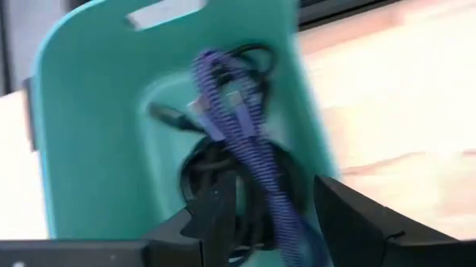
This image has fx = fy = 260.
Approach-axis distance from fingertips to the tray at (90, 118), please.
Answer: Ignoring sideways offset, the tray at (90, 118) is ahead of the fingertips along the gripper's pointing direction by 5.6 cm.
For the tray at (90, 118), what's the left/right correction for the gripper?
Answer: The side-to-side move that centers the gripper on the tray at (90, 118) is 10.9 cm left.
